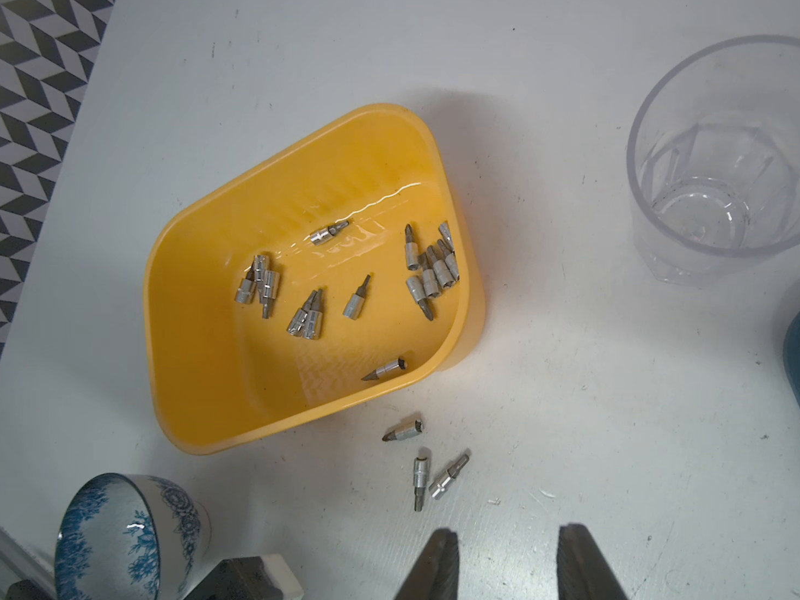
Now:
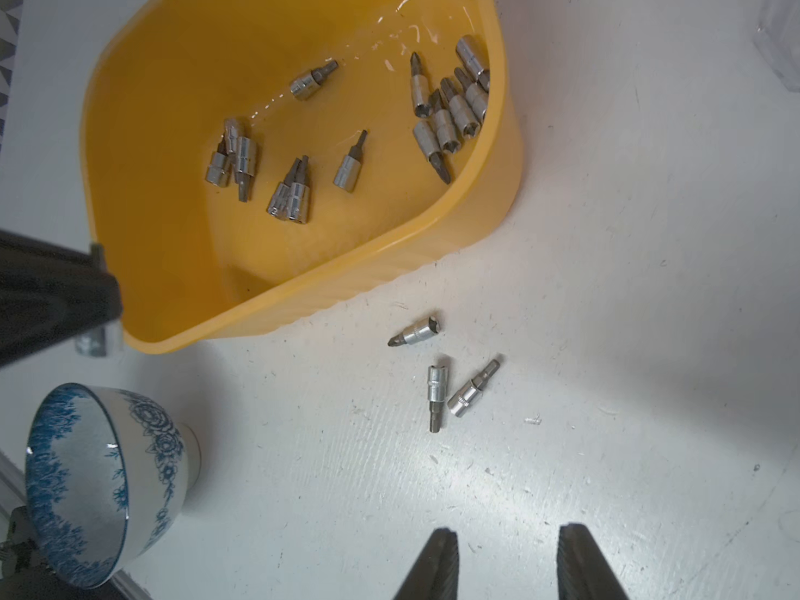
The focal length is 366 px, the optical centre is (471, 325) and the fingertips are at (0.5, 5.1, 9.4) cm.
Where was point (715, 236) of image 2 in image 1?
[616, 372]
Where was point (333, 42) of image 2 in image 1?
[346, 209]
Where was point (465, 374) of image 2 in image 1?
[442, 465]
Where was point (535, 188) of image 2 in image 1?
[495, 327]
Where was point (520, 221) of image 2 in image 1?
[484, 349]
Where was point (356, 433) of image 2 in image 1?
[353, 511]
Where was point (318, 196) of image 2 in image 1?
[329, 319]
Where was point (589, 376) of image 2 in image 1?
[534, 468]
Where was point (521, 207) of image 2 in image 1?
[485, 339]
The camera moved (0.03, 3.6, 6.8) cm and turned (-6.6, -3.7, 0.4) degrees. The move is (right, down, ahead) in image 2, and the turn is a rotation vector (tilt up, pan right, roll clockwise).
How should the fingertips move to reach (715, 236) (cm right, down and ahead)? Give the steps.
Same point in image 1: (616, 372)
Lens distortion: small, but non-square pixels can throw off triangulation
Estimated depth ≈ 15.7 cm
Right of the camera ≈ 10.4 cm
Down from the camera ≈ -3.6 cm
Offset = (right, down, depth) - fingertips = (10.4, -3.6, 15.7) - (0.5, 5.1, 9.4) = (9.9, -8.7, 6.3) cm
Between the fingers? no
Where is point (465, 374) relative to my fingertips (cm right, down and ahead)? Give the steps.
Same point in image 1: (442, 465)
Lens distortion: small, but non-square pixels can throw off triangulation
Estimated depth ≈ 19.3 cm
Right of the camera ≈ -0.3 cm
Down from the camera ≈ 2.4 cm
Offset = (right, down, depth) - fingertips = (-0.3, 2.4, 19.3) - (0.5, 5.1, 9.4) = (-0.8, -2.7, 9.9) cm
Between the fingers? no
